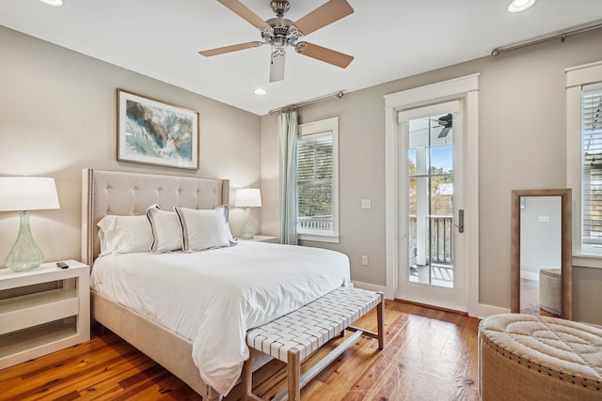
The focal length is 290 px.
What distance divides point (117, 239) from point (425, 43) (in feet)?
11.0

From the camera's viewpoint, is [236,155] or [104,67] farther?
[236,155]

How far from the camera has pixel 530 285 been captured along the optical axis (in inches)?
101

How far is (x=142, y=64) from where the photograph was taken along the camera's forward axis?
299 centimetres

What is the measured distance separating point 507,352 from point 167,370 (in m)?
2.07

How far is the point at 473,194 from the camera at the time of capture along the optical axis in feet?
9.51

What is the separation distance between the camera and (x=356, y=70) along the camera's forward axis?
10.3 ft

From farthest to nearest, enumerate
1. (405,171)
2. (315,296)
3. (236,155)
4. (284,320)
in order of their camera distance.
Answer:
(236,155)
(405,171)
(315,296)
(284,320)

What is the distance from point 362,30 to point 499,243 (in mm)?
2353

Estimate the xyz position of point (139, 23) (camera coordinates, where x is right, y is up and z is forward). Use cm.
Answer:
(-129, 143, 229)

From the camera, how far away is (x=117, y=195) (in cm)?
290

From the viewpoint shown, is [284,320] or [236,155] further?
[236,155]

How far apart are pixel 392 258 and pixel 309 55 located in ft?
7.83

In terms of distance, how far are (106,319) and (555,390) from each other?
9.66 feet

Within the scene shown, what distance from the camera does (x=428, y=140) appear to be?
328 cm

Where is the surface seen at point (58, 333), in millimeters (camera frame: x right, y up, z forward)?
(-2046, -1128, 2418)

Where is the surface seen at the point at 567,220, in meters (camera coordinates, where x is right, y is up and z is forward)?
(2.24, -0.17, 2.40)

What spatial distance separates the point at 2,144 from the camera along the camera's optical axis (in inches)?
92.0

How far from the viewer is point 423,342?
2.42 m

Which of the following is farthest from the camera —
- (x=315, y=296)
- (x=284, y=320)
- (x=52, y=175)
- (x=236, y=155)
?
(x=236, y=155)

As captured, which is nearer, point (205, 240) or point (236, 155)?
point (205, 240)

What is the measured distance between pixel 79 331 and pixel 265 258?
170 centimetres

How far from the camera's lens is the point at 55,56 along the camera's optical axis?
2.62m
